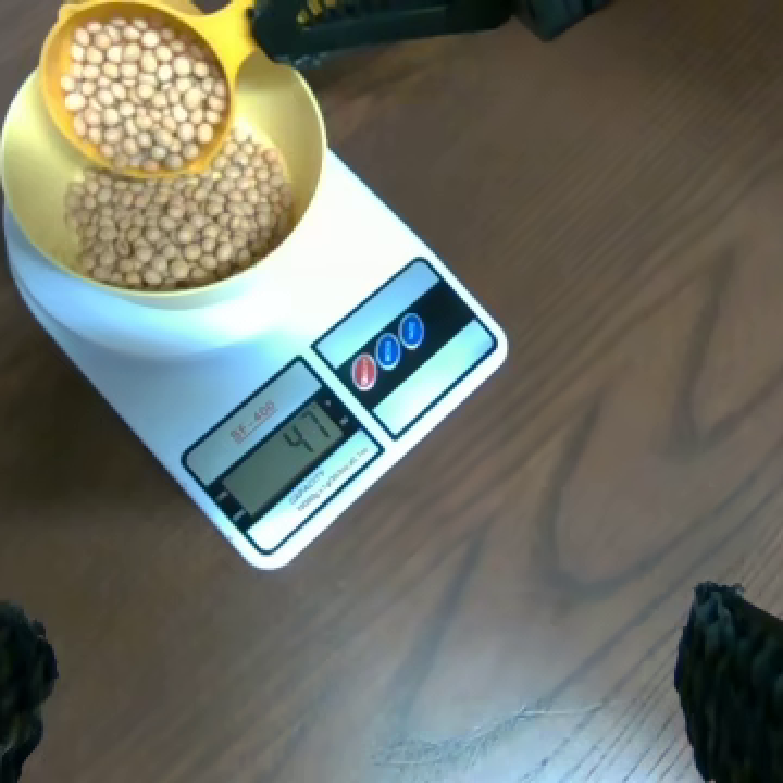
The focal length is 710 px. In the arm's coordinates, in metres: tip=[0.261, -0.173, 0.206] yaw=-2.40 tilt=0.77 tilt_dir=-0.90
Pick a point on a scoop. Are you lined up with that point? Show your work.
Scoop: at (233, 35)
Going straight down, the gripper lands at: (323, 627)
Gap right in the image ~ -0.038 m
Gap up in the image ~ 0.184 m
Image right, in the arm's axes = (cos(yaw), sin(yaw)) = (cos(-2.40), sin(-2.40)) = (-0.737, -0.675)
Image up, in the arm's axes = (-sin(yaw), cos(yaw)) = (0.675, -0.737)
Move = gap right * image right + gap up * image up = -0.038 * (-0.737, -0.675) + 0.184 * (0.675, -0.737) = (0.152, -0.110) m
Target = tip + move = (0.261, -0.173) + (0.152, -0.110) = (0.413, -0.283) m
Length of the move = sqrt(0.152**2 + (-0.110)**2) = 0.188 m
Lined up (within 0.02 m)? 0.188 >= 0.02, so no
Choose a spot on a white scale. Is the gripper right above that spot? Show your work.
White scale: at (281, 388)
Going straight down, the gripper lands at: (323, 627)
Gap right in the image ~ -0.021 m
Gap up in the image ~ 0.097 m
Image right, in the arm's axes = (cos(yaw), sin(yaw)) = (cos(-2.40), sin(-2.40)) = (-0.737, -0.675)
Image up, in the arm's axes = (-sin(yaw), cos(yaw)) = (0.675, -0.737)
Move = gap right * image right + gap up * image up = -0.021 * (-0.737, -0.675) + 0.097 * (0.675, -0.737) = (0.081, -0.057) m
Target = tip + move = (0.261, -0.173) + (0.081, -0.057) = (0.342, -0.230) m
Length of the move = sqrt(0.081**2 + (-0.057)**2) = 0.099 m
Lined up (within 0.02 m)? 0.099 >= 0.02, so no
